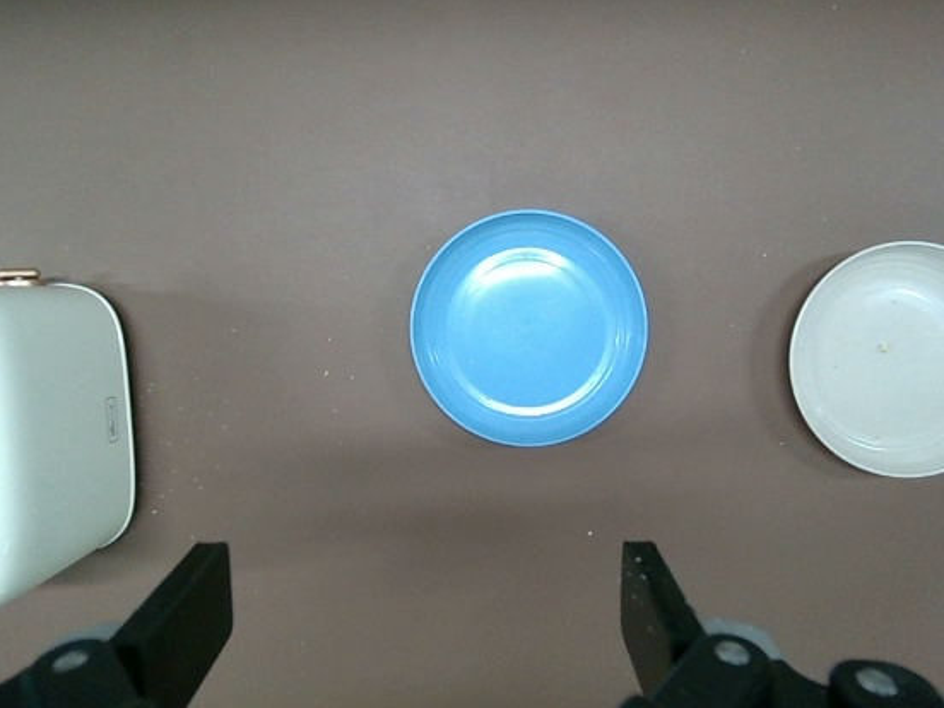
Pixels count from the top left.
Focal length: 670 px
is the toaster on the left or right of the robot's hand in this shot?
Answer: Left
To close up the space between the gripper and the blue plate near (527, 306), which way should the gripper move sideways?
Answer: Right
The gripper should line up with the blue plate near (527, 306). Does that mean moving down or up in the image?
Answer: Up
